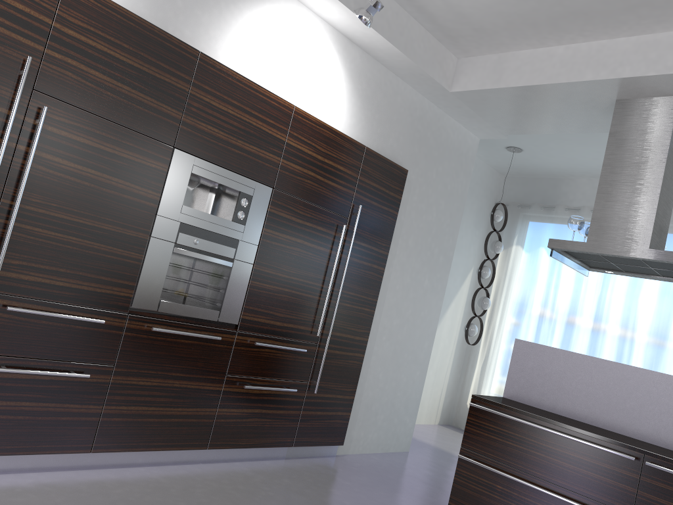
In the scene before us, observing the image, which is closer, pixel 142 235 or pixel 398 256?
pixel 142 235

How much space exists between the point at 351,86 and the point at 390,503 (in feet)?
10.0

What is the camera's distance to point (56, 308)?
3.04 meters

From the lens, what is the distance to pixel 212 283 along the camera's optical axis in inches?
147

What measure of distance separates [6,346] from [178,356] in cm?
99

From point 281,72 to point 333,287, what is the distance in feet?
5.40

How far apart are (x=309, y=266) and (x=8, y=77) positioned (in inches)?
89.6

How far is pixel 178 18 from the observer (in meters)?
3.40

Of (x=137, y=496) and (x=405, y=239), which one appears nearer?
(x=137, y=496)

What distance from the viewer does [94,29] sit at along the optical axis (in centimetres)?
301

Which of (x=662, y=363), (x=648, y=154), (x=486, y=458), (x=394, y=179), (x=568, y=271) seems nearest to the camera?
(x=486, y=458)

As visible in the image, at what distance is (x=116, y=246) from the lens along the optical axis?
3229mm

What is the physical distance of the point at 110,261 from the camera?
3.22 meters

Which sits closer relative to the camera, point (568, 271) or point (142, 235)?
point (142, 235)

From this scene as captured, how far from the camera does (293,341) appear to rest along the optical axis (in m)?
4.30

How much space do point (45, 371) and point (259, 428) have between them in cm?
164

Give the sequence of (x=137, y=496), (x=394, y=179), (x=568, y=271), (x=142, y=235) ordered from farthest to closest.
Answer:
1. (x=568, y=271)
2. (x=394, y=179)
3. (x=142, y=235)
4. (x=137, y=496)

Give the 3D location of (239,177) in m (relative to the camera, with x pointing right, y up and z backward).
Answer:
(-0.63, 0.49, -3.78)

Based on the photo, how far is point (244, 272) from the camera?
3.90 metres

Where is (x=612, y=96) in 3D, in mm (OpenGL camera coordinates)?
(2041, 1153, -4305)

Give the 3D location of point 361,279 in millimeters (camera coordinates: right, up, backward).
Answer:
(207, -218, -4776)

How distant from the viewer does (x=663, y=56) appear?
385 centimetres

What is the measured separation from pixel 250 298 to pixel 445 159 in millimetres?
2573
